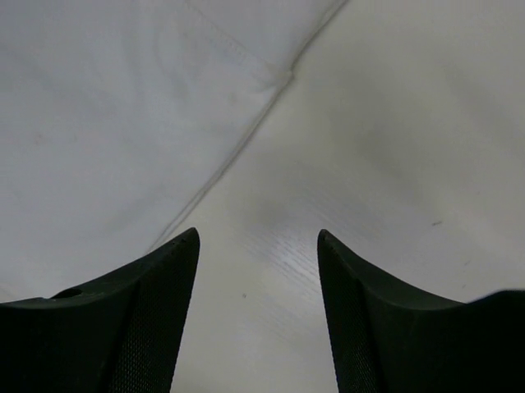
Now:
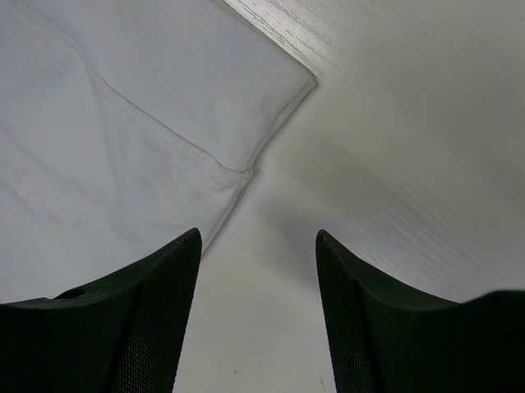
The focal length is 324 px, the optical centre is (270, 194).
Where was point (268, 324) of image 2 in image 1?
[289, 235]
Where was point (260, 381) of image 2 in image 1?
[273, 298]
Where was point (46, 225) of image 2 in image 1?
[35, 142]
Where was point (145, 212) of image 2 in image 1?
[171, 117]
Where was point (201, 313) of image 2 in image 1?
[219, 231]
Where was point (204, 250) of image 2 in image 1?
[231, 160]
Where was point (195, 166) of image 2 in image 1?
[236, 63]
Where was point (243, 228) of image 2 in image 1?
[276, 133]
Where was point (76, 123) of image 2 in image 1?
[95, 12]
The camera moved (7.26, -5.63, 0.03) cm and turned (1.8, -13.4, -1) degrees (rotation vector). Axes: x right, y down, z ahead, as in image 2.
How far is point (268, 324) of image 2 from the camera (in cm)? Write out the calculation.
Match in image 1: (289, 235)
Lens distortion: small
With the camera's turn undone = (289, 235) rotated by (-1.8, 13.4, 1) degrees = (367, 248)
Shift in x = 367 - 268 = 99 px
Pixels from centre = 367 - 270 = 97 px
Depth = (focal length * move right - pixels from centre * move ahead) / shift = (324 * 7.26 - 97 * 0.03) / 99 = (2352.24 - 2.91) / 99 = 2349.33 / 99 = 23.7 cm
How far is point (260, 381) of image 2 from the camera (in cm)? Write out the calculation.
Match in image 1: (273, 298)
Lens distortion: small
With the camera's turn undone = (273, 298) rotated by (-1.8, 13.4, 1) degrees = (349, 313)
Shift in x = 349 - 260 = 89 px
Pixels from centre = 349 - 270 = 79 px
Depth = (focal length * move right - pixels from centre * move ahead) / shift = (324 * 7.26 - 79 * 0.03) / 89 = (2352.24 - 2.37) / 89 = 2349.87 / 89 = 26.4 cm
